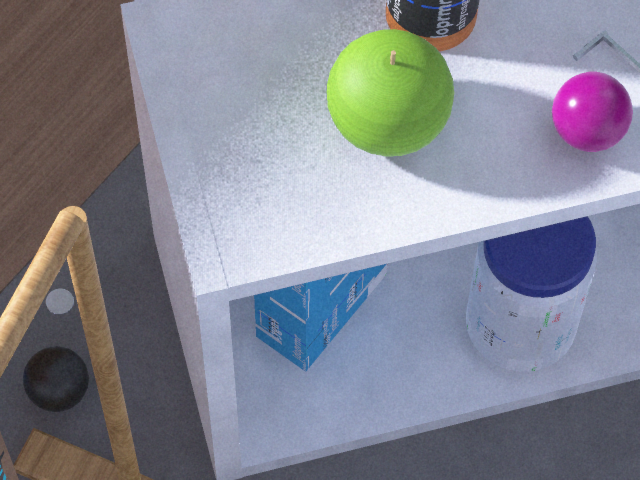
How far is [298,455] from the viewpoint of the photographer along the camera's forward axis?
52.76 inches

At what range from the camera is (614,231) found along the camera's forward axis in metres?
1.410

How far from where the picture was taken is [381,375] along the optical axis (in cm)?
136.3

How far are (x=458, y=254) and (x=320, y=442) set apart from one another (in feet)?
0.538

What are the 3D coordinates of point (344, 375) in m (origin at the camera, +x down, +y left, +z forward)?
(0.089, -0.016, 1.362)

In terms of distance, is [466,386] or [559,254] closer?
[559,254]

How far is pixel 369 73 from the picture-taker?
1071mm

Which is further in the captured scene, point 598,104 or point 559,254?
point 559,254

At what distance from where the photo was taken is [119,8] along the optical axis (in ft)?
6.148

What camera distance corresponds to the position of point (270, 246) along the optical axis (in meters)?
1.095

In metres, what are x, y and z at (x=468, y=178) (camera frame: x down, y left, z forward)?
(-0.033, -0.080, 1.113)

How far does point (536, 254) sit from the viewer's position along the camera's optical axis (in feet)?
4.129

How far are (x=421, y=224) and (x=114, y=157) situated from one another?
1.005 metres

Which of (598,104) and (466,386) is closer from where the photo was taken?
(598,104)

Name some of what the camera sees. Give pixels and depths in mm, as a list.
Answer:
- jar (531, 293): 1256 mm
- ball (55, 379): 1333 mm

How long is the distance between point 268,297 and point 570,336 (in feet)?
0.654

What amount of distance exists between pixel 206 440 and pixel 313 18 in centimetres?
33.0

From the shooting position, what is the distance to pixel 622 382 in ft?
4.524
